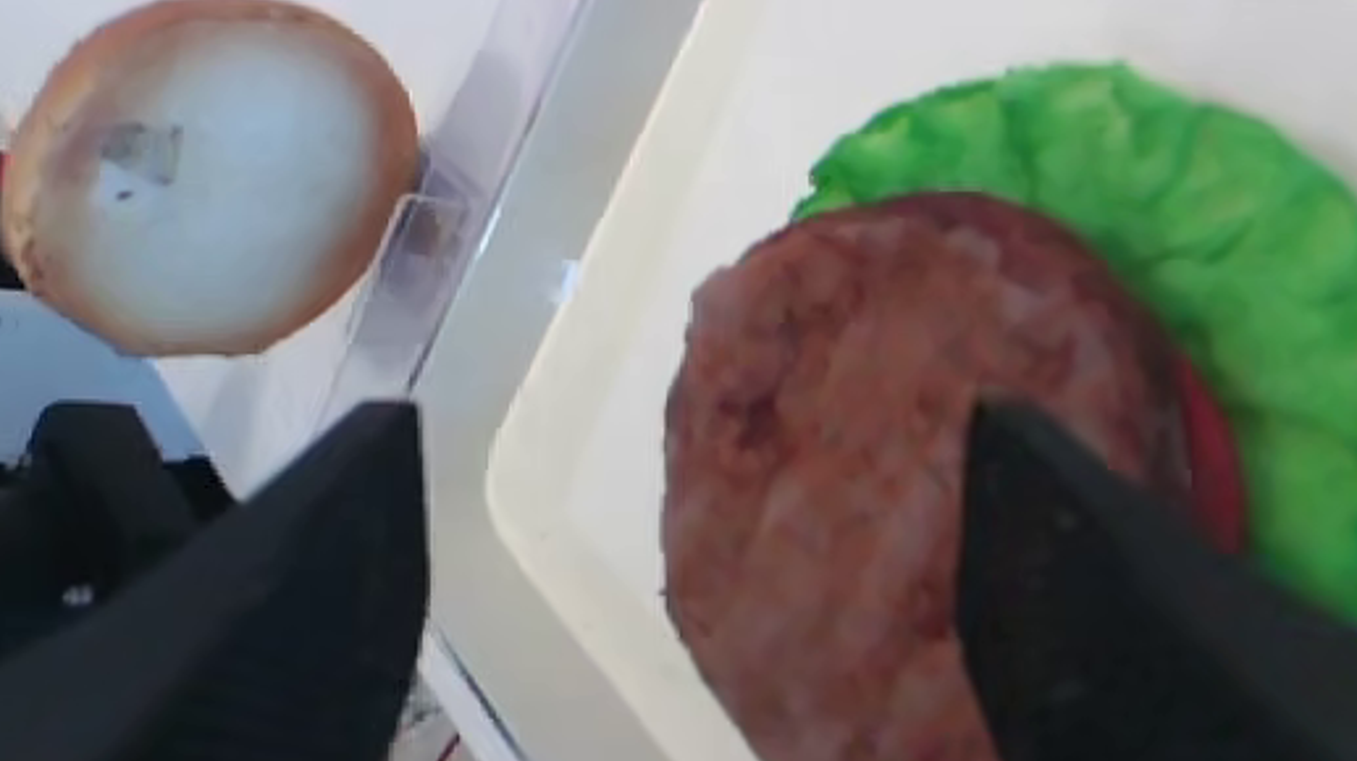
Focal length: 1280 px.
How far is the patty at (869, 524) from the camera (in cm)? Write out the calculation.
True size ≈ 8.7 cm
Opposite edges: (751, 746), (1034, 216)
Size in the image = √((1034 − 751)² + (746 − 216)²) = 601 px
Depth = focal length × true size ÷ size in the image = 1280 × 8.7 ÷ 601 = 18.5 cm
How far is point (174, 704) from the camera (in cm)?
7.0
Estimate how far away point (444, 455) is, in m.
0.31
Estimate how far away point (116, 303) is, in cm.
29.8
